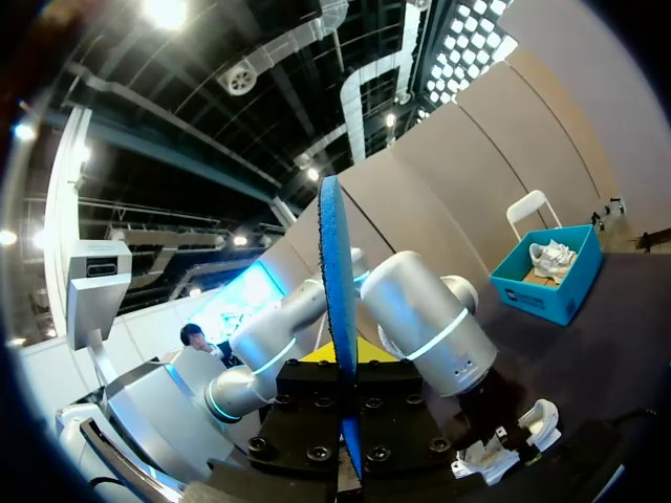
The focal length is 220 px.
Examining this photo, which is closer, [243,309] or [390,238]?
[390,238]

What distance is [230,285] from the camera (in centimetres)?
192.8

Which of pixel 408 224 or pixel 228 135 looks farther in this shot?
pixel 228 135

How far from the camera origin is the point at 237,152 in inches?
163.30

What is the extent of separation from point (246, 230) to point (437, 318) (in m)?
6.56

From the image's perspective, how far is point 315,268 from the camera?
2.08m

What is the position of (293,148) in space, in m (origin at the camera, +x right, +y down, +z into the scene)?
(-1.561, -2.972, 5.328)

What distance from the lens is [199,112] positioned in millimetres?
2592

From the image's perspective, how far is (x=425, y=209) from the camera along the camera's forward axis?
1.79 metres

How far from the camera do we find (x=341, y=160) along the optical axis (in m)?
6.05

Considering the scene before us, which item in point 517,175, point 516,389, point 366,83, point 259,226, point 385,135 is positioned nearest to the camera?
point 516,389

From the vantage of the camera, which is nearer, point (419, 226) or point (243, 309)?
point (419, 226)

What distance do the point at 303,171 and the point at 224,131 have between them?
9.049ft

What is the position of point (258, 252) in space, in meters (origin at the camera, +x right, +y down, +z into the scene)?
(-2.718, -0.170, 6.123)

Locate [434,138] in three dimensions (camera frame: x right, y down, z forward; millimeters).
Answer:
(759, -1076, 1686)

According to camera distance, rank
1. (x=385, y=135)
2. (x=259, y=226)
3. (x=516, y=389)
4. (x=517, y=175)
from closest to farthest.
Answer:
1. (x=516, y=389)
2. (x=517, y=175)
3. (x=385, y=135)
4. (x=259, y=226)

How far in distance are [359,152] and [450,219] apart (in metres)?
4.80

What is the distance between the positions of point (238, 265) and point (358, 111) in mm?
5331

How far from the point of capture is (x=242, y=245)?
583.5 centimetres

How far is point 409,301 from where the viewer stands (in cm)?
23.2

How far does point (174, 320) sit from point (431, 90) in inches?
286.34

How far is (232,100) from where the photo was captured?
112.19 inches

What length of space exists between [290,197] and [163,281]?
461.7cm
